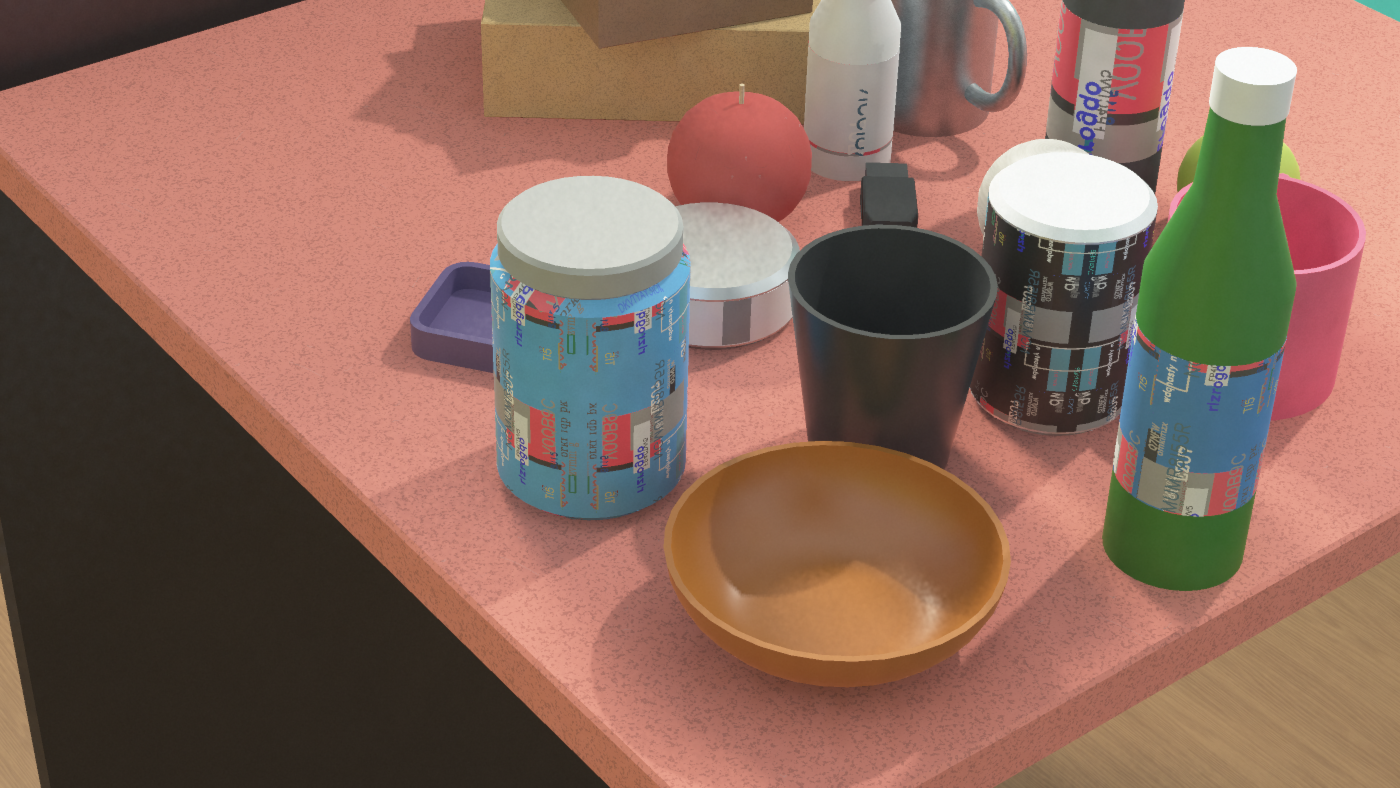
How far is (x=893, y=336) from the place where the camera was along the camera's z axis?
3.303 feet

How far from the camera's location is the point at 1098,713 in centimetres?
98.7

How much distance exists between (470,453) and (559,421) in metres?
0.086

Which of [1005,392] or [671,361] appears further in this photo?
[1005,392]

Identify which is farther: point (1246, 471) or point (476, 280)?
point (476, 280)

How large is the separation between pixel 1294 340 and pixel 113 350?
749mm

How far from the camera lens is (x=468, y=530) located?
3.419ft

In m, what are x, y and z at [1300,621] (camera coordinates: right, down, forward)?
(0.569, 0.216, 2.308)

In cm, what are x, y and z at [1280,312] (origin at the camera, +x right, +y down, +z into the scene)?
(22.6, -3.2, 94.8)

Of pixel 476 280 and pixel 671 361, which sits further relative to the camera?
pixel 476 280

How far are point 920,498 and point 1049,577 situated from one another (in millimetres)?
64

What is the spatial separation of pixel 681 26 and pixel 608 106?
0.067 meters

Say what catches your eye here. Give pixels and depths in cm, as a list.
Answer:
- cup (885, 370): 101.8 cm
- mug (954, 64): 130.2 cm

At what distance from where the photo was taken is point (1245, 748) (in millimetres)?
2166

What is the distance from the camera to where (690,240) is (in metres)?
1.169

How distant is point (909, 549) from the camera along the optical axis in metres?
1.023

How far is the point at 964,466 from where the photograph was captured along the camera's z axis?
108.7 centimetres

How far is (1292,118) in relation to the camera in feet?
4.436
